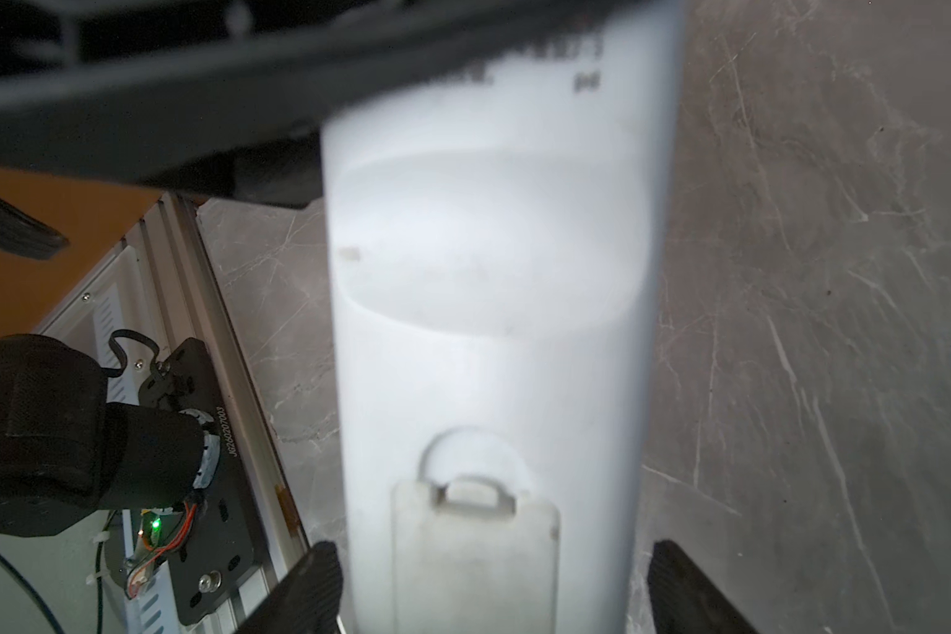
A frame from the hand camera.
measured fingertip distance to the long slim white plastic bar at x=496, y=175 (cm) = 8.0
